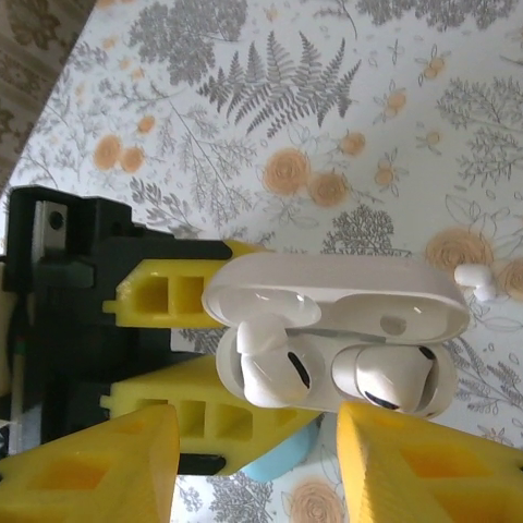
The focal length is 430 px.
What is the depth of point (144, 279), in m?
0.121
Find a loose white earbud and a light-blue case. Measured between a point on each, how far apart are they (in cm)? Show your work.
Loose white earbud: pixel (477, 281), depth ≈ 26.0 cm
Light-blue case: pixel (282, 458), depth ≈ 28.4 cm
Difference across the image ≈ 16.8 cm
Depth difference = 28.4 − 26.0 = 2.4 cm
Straight-line distance = √(difference across the image² + depth difference²) = √(16.8² + 2.4²) = 17.0 cm
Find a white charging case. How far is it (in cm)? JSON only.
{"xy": [337, 327], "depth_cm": 10.0}
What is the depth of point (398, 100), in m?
0.319
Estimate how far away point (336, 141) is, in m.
0.336
